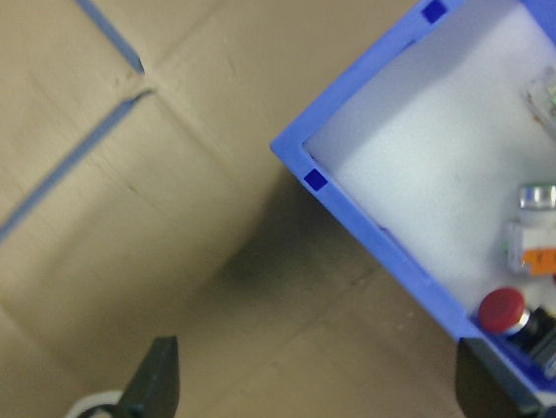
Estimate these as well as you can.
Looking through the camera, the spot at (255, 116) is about 0.393m away.
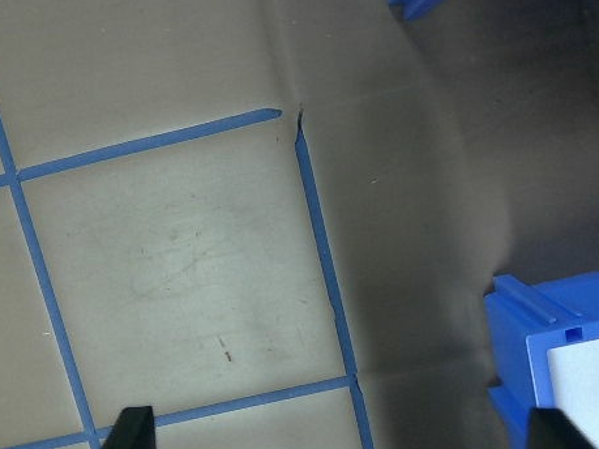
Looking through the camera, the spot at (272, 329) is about 0.514m away.
